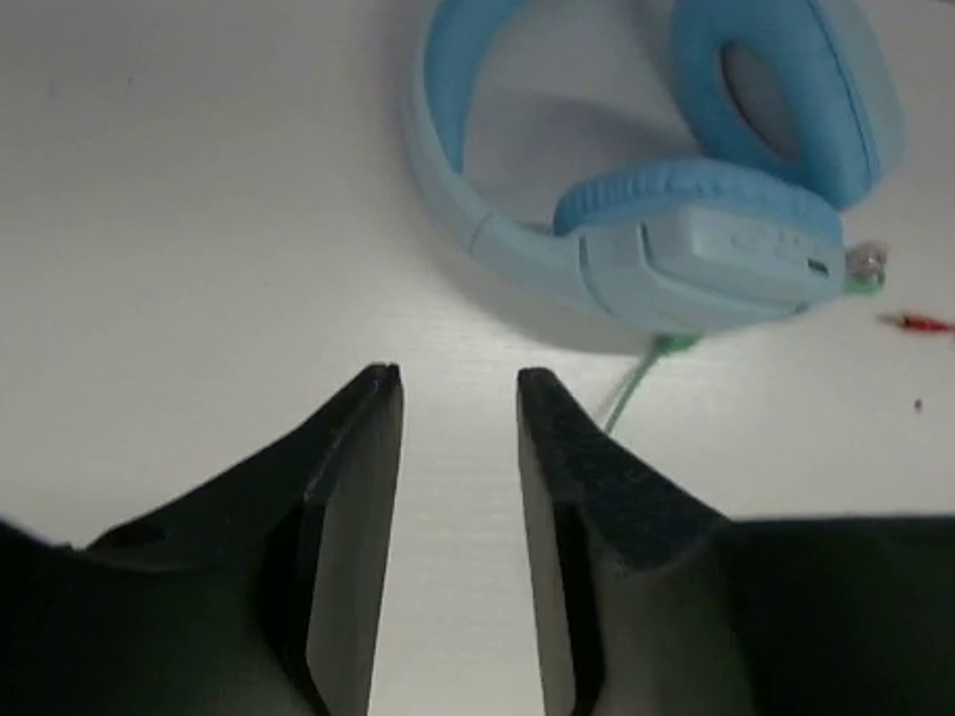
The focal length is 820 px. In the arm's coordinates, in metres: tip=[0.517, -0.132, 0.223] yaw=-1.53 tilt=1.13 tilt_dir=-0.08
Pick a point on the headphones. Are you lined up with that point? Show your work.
Headphones: at (716, 242)
Spot straight below the gripper: (355, 434)
Gap right in the image ≈ 0.114 m
Gap up in the image ≈ 0.061 m
Image right, in the arm's axes = (cos(yaw), sin(yaw)) = (cos(-1.53), sin(-1.53)) = (0.041, -0.999)
Image up, in the arm's axes = (-sin(yaw), cos(yaw)) = (0.999, 0.041)
Move = gap right · image right + gap up · image up = 0.114 · (0.041, -0.999) + 0.061 · (0.999, 0.041) = (0.066, -0.111) m
Target = tip + move = (0.517, -0.132) + (0.066, -0.111) = (0.583, -0.243) m
Length of the move = √(0.066² + (-0.111)²) = 0.129 m
Lined up (within 0.02 m)? 0.129 ≥ 0.02, so no
